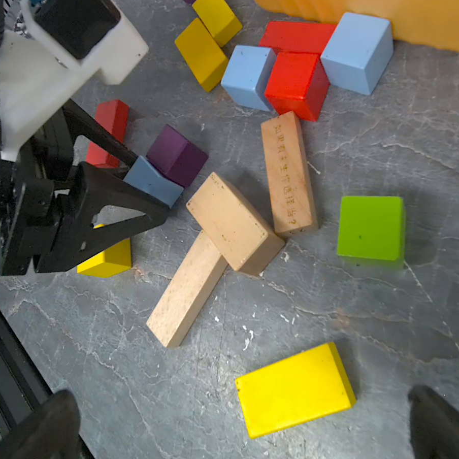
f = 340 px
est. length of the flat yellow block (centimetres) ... 6
